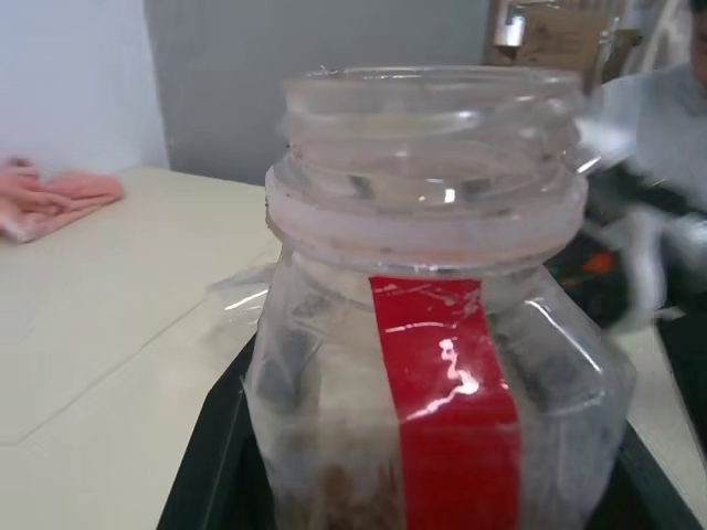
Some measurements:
Q: Length of the straight line joining the surface at <99, 201> and the surface at <189, 349> in inches? Round it.
A: 14 inches
Q: Length of the straight line joining the surface at <161, 109> and the surface at <626, 428> in inches? Round it.
A: 34 inches
Q: Length of the straight line joining the surface at <65, 198> and the surface at <168, 157> in inches? Round it.
A: 12 inches
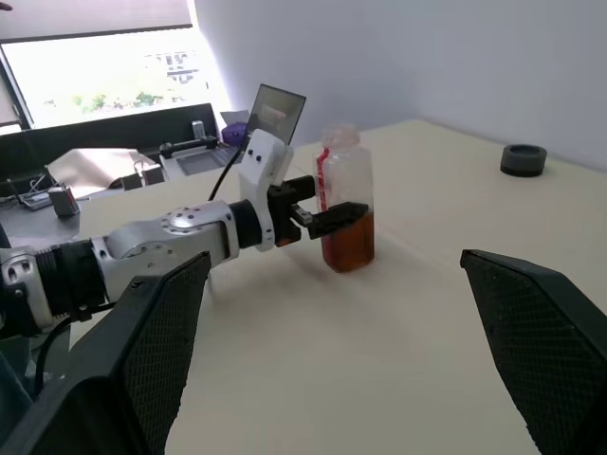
Q: Length of the straight line joining the drink at pixel <348, 243> and the surface at <519, 272> in inches? Round it.
A: 12 inches
Q: Length of the straight line joining the surface at <105, 295> and the surface at <188, 219> in inches? Round it.
A: 3 inches
Q: Length of the straight line joining the surface at <95, 328> and the surface at <263, 290> in inches? Round it.
A: 13 inches
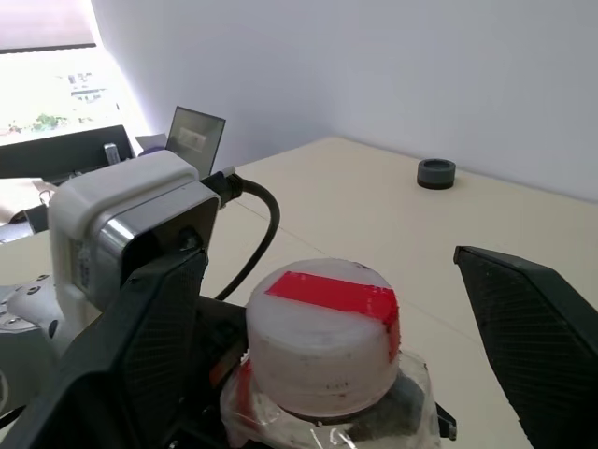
Q: Length of the straight line joining the pale cap at pixel <321, 329> and the surface at <314, 239> in inches? Round it.
A: 16 inches
Q: Length of the straight line joining the surface at <390, 340> and the surface at <498, 336> in inches? Round it.
A: 1 inch
Q: Length of the straight line joining the surface at <185, 164> and the surface at <439, 193> in inches? Round it.
A: 20 inches
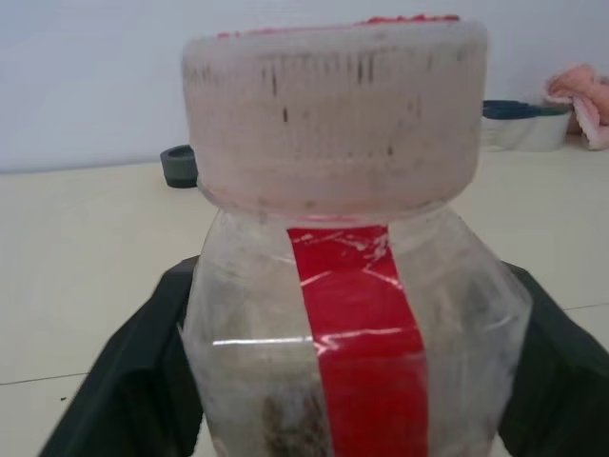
Q: Length of the straight line joining the surface at <576, 338> and the surface at <102, 355> in inches? Round it.
A: 3 inches
Q: Length of the straight line joining the surface at <546, 319> and the surface at <187, 279> in inches? Round it.
A: 3 inches
Q: Length of the straight line joining the surface at <178, 148> and the surface at <184, 286> in inches? Round it.
A: 16 inches
